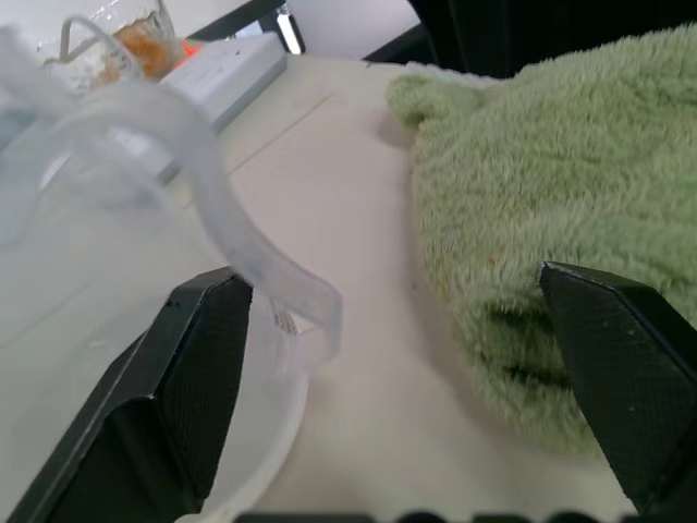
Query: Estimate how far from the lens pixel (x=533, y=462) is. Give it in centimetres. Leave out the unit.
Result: 10.5
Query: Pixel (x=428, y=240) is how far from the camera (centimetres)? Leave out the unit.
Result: 13.7
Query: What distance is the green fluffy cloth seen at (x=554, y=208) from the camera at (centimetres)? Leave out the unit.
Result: 11.0
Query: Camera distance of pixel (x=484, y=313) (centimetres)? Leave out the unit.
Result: 10.5
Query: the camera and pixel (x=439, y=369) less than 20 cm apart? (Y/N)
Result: Y
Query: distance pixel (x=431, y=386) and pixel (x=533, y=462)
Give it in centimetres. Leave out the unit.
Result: 3.4
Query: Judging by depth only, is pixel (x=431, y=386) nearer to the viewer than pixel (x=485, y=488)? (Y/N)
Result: N
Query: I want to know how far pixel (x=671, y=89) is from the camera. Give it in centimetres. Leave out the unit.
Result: 11.9
